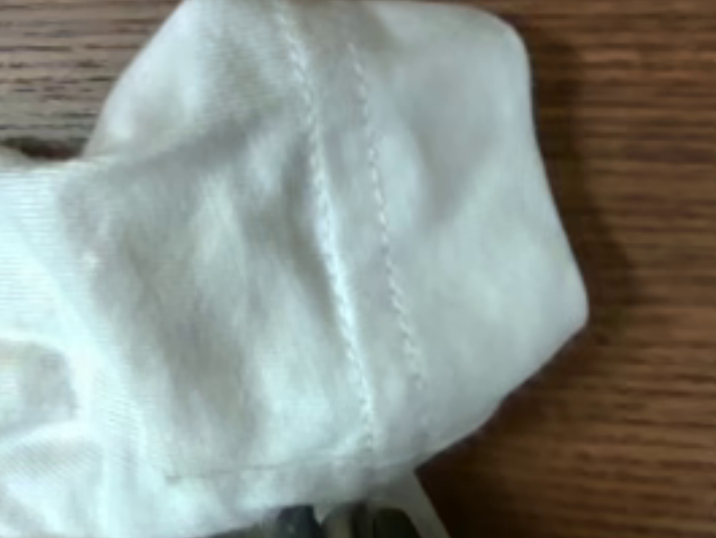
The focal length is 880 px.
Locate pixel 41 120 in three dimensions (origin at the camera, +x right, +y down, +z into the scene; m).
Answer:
(-0.042, -0.020, 0.117)

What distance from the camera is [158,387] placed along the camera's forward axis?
0.310 ft

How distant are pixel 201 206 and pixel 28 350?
3.5 centimetres

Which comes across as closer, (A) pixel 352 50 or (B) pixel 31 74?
(A) pixel 352 50

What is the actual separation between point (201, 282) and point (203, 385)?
1.1 cm

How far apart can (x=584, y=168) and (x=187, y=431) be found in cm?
5.3

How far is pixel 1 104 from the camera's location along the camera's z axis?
0.118 m

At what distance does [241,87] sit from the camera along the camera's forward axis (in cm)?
9.1

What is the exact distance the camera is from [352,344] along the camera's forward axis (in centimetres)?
9.4

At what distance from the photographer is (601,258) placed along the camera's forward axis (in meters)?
0.099

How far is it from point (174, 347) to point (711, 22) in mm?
68

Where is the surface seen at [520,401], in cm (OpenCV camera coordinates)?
(1.9, 1.5, 10.2)

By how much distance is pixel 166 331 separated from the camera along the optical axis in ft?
0.309

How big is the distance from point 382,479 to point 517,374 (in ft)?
0.062

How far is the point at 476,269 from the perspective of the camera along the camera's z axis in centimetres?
9.4

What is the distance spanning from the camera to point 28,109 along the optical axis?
4.61 inches

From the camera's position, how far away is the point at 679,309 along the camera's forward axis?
97mm

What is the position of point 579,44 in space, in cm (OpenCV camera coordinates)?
(2.5, -2.5, 9.8)

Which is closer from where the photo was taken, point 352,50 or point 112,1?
point 352,50

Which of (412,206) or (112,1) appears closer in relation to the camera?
(412,206)

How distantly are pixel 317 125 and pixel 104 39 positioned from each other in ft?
0.129
